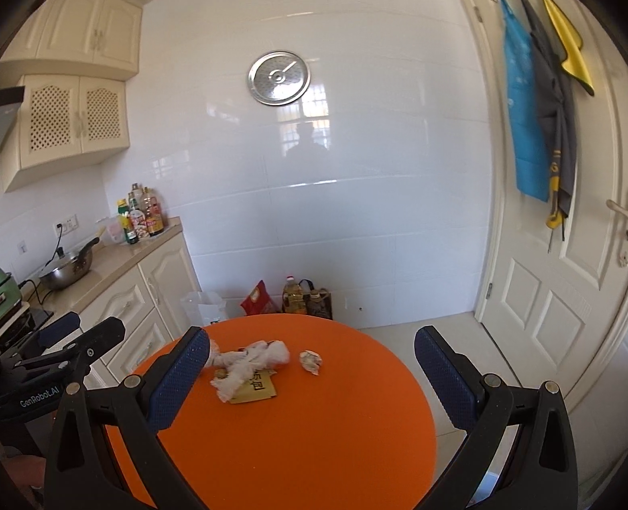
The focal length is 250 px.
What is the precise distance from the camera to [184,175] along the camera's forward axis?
3.581ft

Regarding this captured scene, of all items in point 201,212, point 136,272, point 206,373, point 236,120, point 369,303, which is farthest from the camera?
point 369,303

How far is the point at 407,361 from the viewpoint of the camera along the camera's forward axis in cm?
114.0

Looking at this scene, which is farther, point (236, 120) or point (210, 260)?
point (210, 260)

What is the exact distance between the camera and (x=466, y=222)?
113.6cm

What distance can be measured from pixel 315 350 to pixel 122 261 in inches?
34.86

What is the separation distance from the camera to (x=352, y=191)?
1.11 metres

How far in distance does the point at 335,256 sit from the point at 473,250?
804 mm

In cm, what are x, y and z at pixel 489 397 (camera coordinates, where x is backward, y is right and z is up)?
(-5.7, 5.9, -4.7)

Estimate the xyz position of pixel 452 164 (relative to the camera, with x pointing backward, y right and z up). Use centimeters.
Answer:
(-102.6, 68.4, 44.7)

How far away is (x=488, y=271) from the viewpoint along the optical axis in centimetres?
117.1

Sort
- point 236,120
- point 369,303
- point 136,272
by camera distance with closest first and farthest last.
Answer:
point 136,272, point 236,120, point 369,303

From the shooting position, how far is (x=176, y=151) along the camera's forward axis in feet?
3.41

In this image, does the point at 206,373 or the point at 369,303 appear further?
the point at 369,303

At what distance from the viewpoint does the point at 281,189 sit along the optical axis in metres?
1.12

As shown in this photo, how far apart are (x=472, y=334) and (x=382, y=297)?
0.63 metres

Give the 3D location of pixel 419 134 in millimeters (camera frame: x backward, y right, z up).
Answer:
(-982, 496, 565)

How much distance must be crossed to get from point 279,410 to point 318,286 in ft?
3.30

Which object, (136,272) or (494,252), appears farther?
(494,252)

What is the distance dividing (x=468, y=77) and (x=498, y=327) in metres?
1.35

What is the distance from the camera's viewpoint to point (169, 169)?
1076mm

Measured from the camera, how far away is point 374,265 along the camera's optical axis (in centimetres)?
125.8

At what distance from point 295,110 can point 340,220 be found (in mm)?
563
